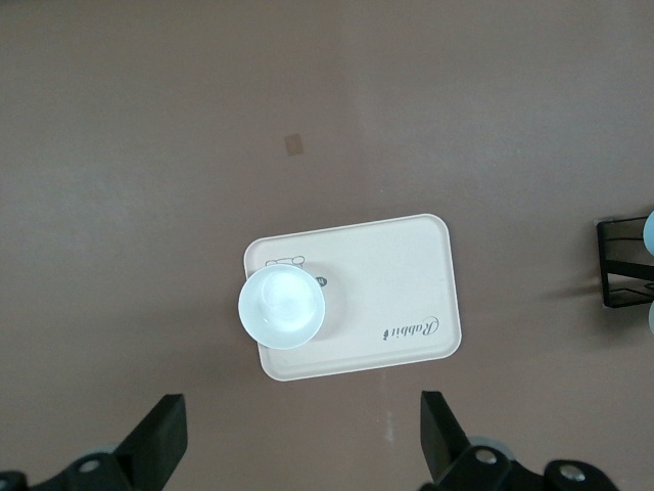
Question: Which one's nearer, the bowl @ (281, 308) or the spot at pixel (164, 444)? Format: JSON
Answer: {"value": "spot at pixel (164, 444)"}

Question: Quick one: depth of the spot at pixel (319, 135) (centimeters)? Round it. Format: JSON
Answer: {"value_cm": 58}

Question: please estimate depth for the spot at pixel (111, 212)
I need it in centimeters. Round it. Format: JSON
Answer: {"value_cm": 59}

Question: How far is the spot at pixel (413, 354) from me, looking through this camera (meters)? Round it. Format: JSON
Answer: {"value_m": 0.60}

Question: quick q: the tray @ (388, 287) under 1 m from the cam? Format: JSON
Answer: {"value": true}

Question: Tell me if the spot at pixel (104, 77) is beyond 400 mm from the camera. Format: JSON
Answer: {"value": true}

